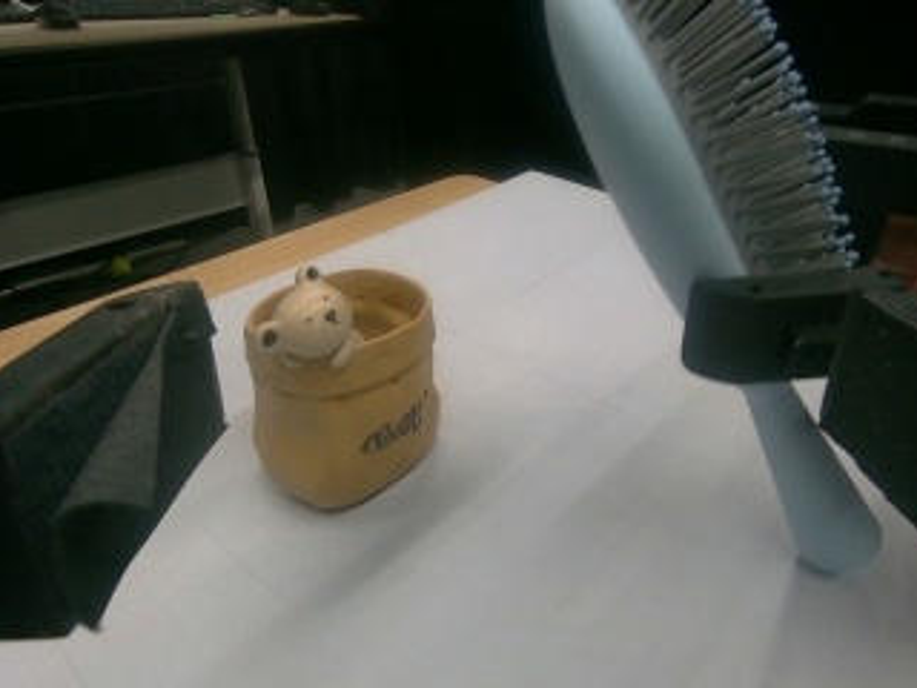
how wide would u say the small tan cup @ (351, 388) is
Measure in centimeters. It's about 7.3 cm across.
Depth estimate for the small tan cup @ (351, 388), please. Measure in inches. Looks like 9.4 in.
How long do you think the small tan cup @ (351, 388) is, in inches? I'd put the small tan cup @ (351, 388) at 4.1 in.
